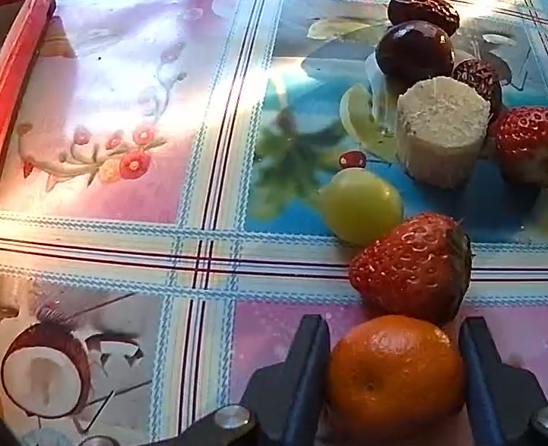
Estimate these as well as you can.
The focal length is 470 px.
Based on this photo, what's the distance between the spot at 228,221 and the strawberry at 410,265, in cm? Write "missing" for anything that's not in the picture.

6.1

Find the pale cut chunk and give the pixel. Write "missing" for anything that's not in the picture.

443,132

How far off is the green grape from whoever took this picture, in cm? Write "missing" for anything that's not in the picture.

12.9

Estimate the camera's range to the spot at 169,116. Use cm.

16.9

distance from camera to the spot at 506,14, in cm?

20.1

How far is the small orange at 392,378 from the spot at 400,144, in cm? Write "missing" for anything that's not in the picture.

8.3

